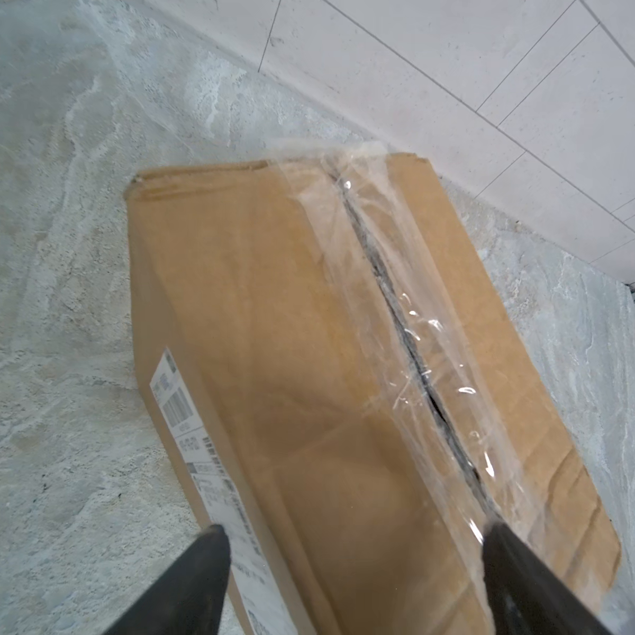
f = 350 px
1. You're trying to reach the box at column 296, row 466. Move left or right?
left
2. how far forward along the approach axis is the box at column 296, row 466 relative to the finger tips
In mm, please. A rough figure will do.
13 millimetres
